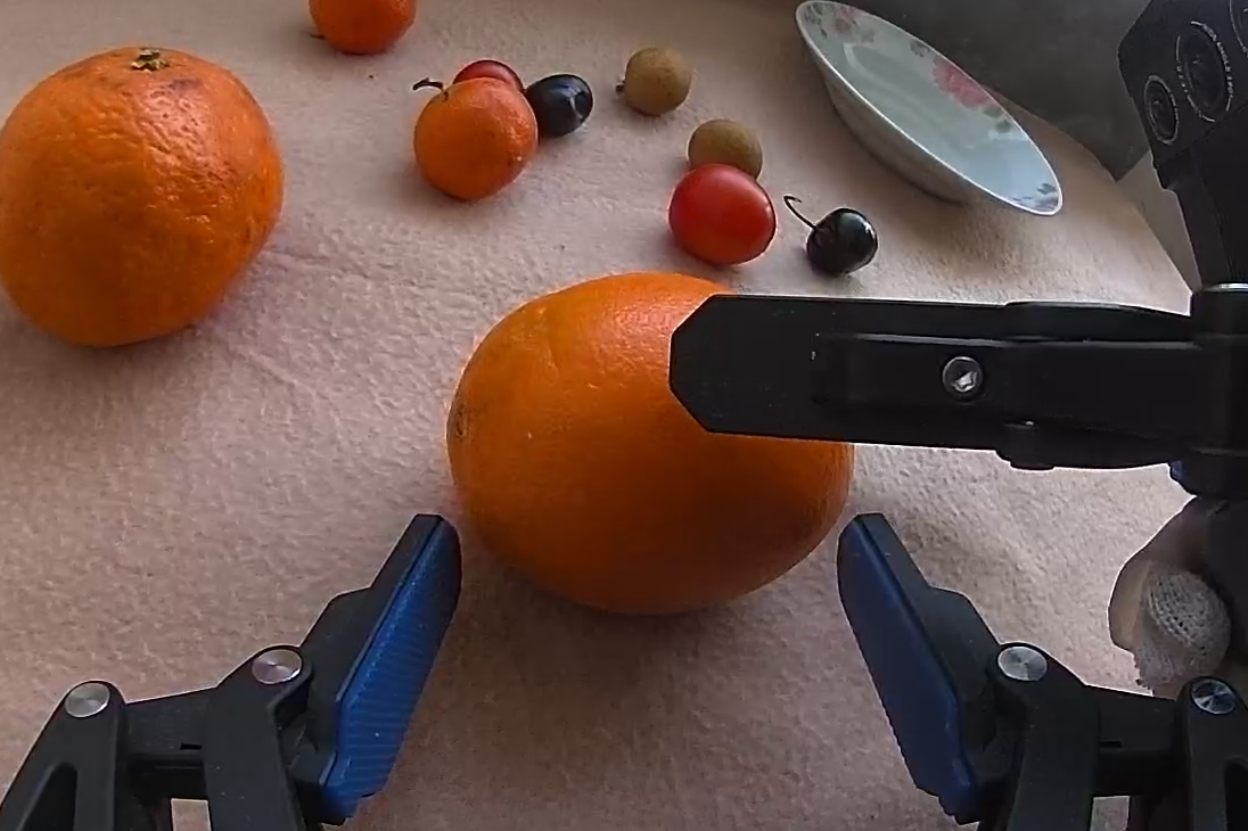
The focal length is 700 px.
gripper aperture needed for the cherry tomato at pixel <723, 215>?
(A) 1.7cm
(B) 3.3cm
(C) 0.8cm
(D) 0.4cm

B

How far is the cherry tomato at pixel <723, 215> from me, looking through this camera?
(A) 20.7cm
(B) 179.7cm
(C) 42.6cm
(D) 87.5cm

A

what is distance of the dark cherry at pixel <559, 98> to the camera
(A) 14.7cm
(B) 22.5cm

B

What's the range from the camera to the peach cloth?
(A) 7.6cm
(B) 15.1cm
(C) 5.4cm
(D) 10.7cm

D

